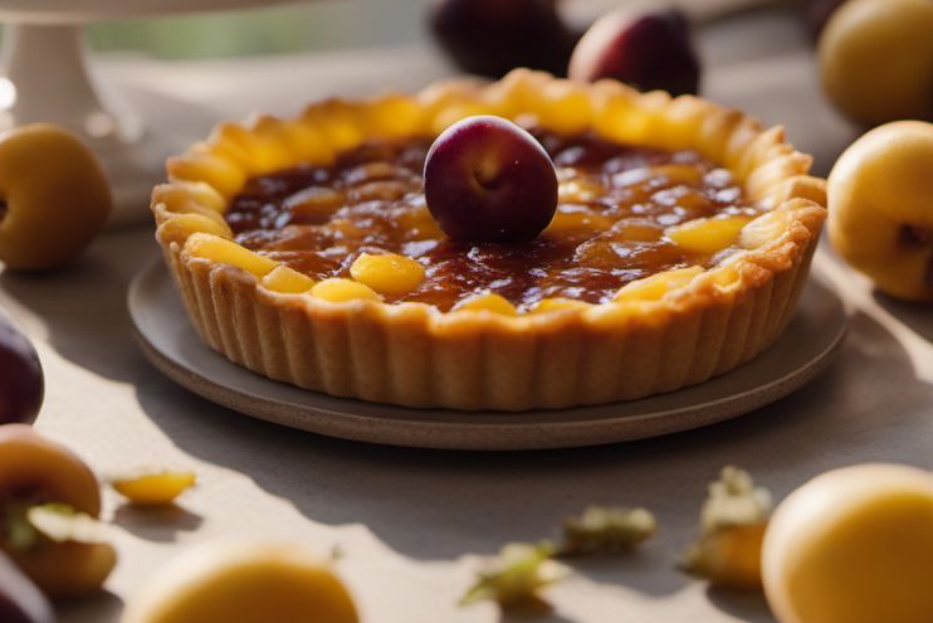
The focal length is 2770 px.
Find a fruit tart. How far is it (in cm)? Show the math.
Position in the image: (513, 296)
Opposite edges: (162, 251), (816, 234)
Size in the image = √((816 - 162)² + (251 - 234)²) = 654 px
Actual size ≈ 17.2 cm
Depth = focal length × actual size / size in the image = 2770 × 17.2 / 654 = 72.9 cm
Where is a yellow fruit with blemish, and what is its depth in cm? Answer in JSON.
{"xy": [883, 566], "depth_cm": 57.2}
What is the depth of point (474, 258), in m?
0.729
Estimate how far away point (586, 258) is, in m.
0.728
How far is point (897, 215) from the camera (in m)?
0.756
